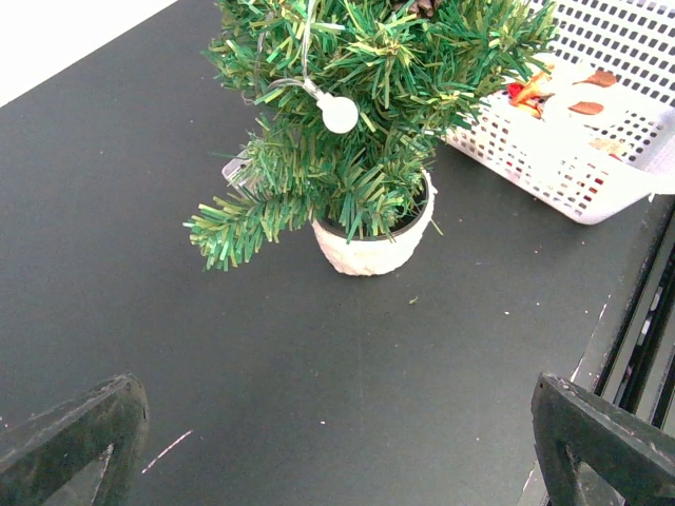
How far off are the gripper fingertips from the white bulb? [mm] A rough figure will do. Reply in plain English.

Approximately 128 mm.

